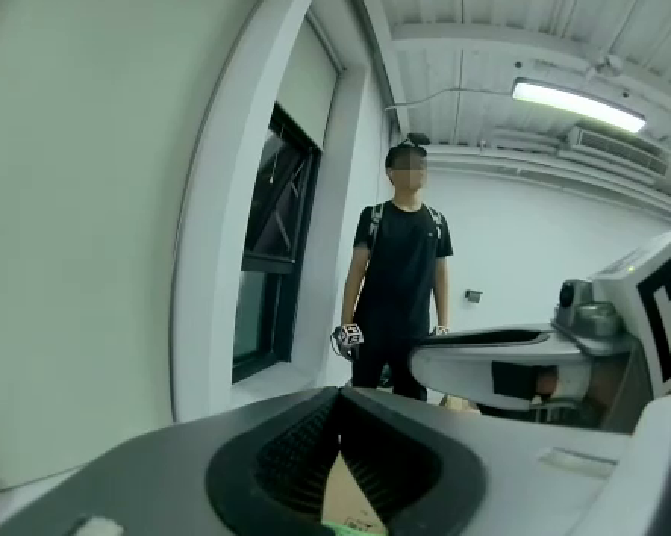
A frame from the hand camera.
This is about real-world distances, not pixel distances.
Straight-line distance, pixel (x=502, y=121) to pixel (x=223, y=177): 273 cm.
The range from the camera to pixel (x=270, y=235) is 149 cm.
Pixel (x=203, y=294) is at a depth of 60 cm.
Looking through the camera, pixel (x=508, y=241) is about 226 cm away.
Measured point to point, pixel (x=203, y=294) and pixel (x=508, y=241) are 292 cm apart.
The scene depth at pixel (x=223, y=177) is 60 cm.
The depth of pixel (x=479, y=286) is 234 cm.
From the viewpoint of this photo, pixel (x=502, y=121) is 185 cm away.
